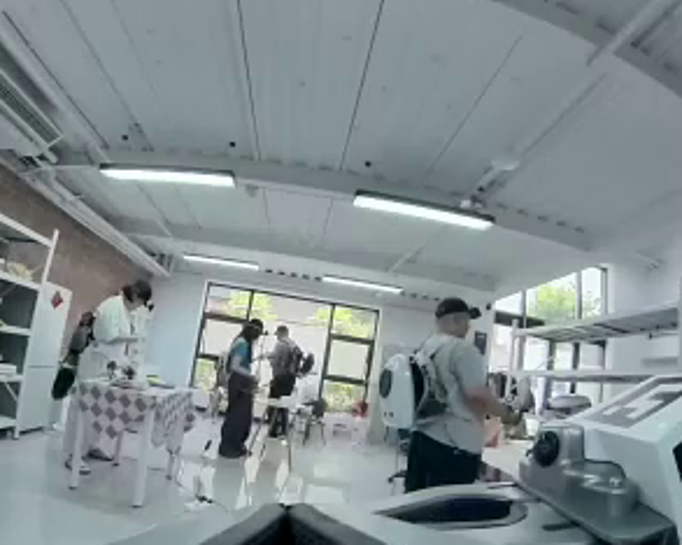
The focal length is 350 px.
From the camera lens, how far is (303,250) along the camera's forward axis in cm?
481.9

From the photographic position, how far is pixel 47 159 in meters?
2.703

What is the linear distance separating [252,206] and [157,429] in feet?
8.910

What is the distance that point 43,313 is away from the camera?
2613mm

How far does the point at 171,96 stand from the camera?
2.372 meters

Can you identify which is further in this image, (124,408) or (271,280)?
(271,280)

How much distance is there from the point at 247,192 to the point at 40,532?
340.9 centimetres

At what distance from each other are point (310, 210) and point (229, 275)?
5.319 ft

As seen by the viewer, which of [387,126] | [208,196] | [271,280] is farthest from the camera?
[271,280]

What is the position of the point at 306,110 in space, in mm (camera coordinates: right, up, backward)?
(-225, 1173, -2489)

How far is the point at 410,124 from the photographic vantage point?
2.512 metres

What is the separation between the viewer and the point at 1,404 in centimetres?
215.0

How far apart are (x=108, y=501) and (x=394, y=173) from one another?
341.0 cm

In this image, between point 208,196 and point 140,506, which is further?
point 208,196

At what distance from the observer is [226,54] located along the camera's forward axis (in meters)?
2.011

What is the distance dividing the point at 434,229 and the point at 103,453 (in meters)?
4.057

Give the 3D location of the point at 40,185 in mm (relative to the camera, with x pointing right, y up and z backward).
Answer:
(-2994, 1031, -2840)

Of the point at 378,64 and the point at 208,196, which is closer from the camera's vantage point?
the point at 378,64

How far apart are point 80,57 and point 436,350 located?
298.2cm

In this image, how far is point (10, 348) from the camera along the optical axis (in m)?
2.302

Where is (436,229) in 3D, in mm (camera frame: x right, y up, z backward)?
(1068, 491, -4009)

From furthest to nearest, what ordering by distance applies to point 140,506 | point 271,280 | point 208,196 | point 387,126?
point 271,280
point 208,196
point 387,126
point 140,506

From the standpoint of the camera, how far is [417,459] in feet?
6.069
